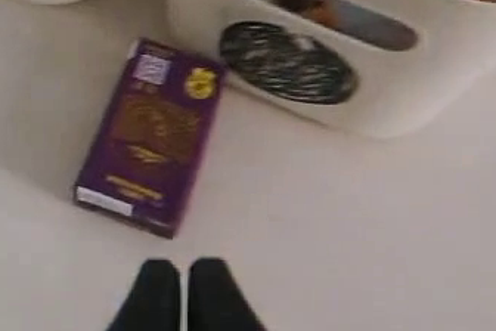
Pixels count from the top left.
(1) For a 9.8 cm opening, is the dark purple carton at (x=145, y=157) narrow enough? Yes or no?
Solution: yes
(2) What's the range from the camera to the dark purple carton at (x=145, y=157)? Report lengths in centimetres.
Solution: approximately 33.7 cm
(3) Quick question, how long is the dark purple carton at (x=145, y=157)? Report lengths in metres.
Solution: approximately 0.088 m
